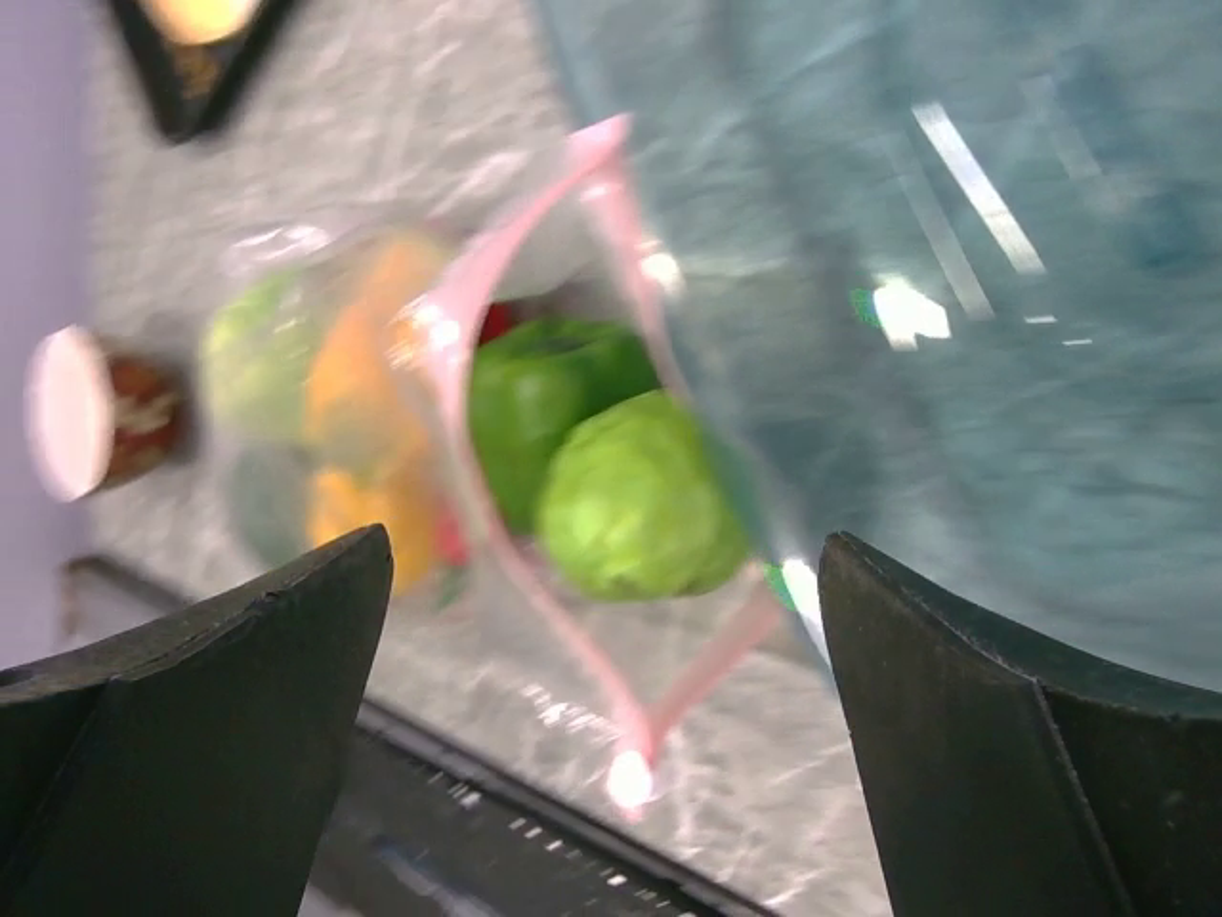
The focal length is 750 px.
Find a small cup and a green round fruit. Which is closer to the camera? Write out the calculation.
Small cup: pixel (104, 411), depth ~ 48.5 cm
Green round fruit: pixel (638, 524), depth ~ 22.8 cm
Comparison: 22.8 < 48.5
Answer: green round fruit
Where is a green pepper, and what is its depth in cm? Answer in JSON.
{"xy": [548, 373], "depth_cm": 27.8}
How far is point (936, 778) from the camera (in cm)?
9.1
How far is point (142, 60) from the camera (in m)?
0.516
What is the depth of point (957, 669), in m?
0.085
